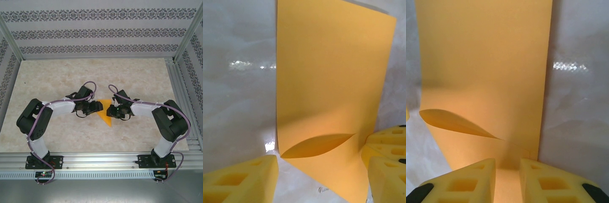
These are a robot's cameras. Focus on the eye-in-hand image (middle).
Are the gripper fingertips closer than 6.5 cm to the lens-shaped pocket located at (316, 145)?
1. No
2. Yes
2
